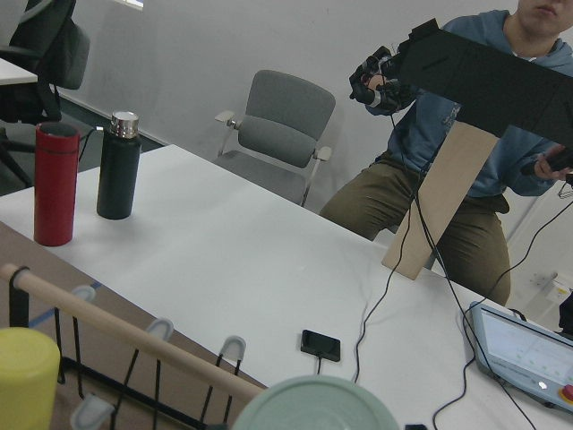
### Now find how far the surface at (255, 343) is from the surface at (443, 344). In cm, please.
41.7 cm.

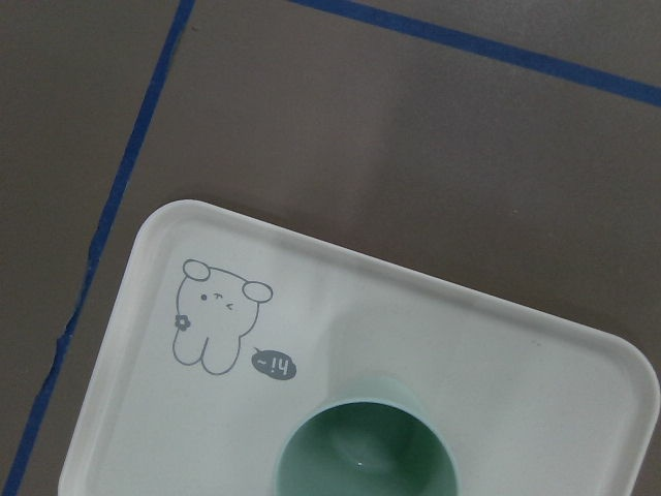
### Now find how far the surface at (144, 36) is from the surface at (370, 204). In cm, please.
18.3 cm.

